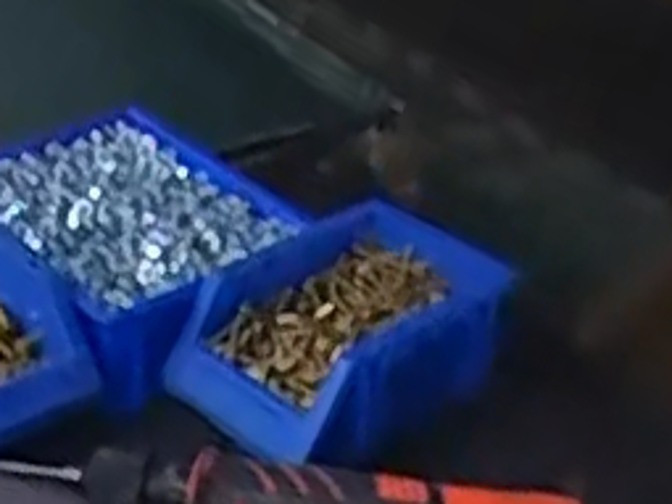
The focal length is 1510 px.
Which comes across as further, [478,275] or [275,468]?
[478,275]

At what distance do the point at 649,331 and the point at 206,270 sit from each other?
96.5 centimetres

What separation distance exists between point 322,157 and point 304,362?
0.306m

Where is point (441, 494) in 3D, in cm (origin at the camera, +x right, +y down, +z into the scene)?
(4.6, 10.7, 68.1)

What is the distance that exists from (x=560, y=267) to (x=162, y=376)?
0.998 m

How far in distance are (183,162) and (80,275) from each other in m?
0.125

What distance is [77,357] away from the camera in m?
0.750

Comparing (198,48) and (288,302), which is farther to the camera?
(198,48)

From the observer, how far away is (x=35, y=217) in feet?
2.758

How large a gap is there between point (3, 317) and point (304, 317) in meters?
0.160

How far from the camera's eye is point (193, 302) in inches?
30.69

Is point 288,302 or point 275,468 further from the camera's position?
point 288,302

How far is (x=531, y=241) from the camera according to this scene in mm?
1760

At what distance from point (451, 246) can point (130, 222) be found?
0.183 meters

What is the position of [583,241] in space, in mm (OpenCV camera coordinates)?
(277, -12, 1766)

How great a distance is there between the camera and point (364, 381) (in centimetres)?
72.2

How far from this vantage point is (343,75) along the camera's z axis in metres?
1.118

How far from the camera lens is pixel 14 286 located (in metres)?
0.798

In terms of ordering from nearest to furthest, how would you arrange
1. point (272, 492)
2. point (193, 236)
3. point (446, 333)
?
point (272, 492) → point (446, 333) → point (193, 236)

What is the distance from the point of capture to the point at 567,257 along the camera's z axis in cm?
173.5

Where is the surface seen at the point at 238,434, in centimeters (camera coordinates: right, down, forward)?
(-4.8, 9.1, 75.2)

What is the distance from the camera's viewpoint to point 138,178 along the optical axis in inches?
35.21

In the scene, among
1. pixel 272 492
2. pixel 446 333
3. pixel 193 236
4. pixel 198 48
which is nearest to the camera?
pixel 272 492
